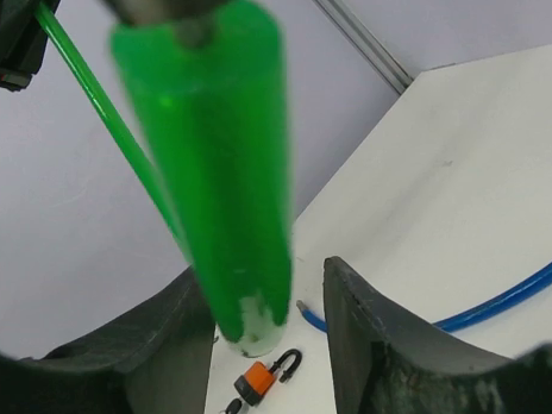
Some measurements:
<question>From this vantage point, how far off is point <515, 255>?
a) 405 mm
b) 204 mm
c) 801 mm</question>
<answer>a) 405 mm</answer>
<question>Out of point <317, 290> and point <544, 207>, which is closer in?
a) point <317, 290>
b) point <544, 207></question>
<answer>b) point <544, 207></answer>
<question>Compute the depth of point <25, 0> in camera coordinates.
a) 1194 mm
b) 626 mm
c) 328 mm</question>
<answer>c) 328 mm</answer>
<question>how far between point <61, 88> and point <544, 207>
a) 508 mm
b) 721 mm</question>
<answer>b) 721 mm</answer>
